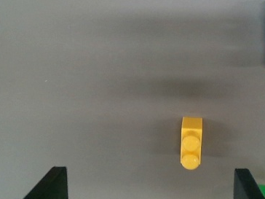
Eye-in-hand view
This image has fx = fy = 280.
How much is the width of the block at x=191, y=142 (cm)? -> 3.0 centimeters.
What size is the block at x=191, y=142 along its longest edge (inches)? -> 3.1 inches.
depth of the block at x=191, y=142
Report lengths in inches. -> 16.0 inches.
